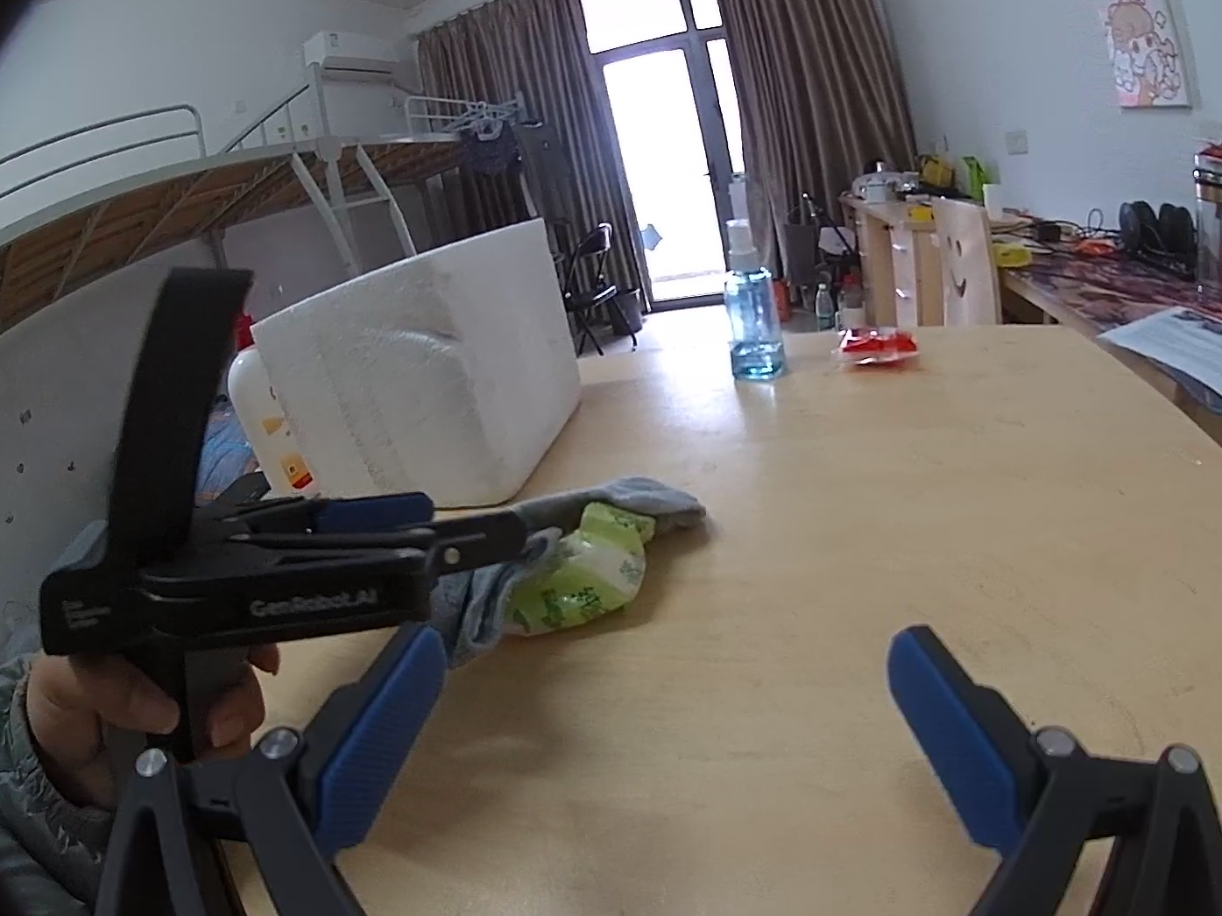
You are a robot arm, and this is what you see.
The longest side of the green-and-white soft packet at [582, 583] is approximately 7.0 cm.
Side to side, the width of the green-and-white soft packet at [582, 583] is about 3.6 cm.
Measured from the camera, the sock at [630, 496] is 23.7 cm away.
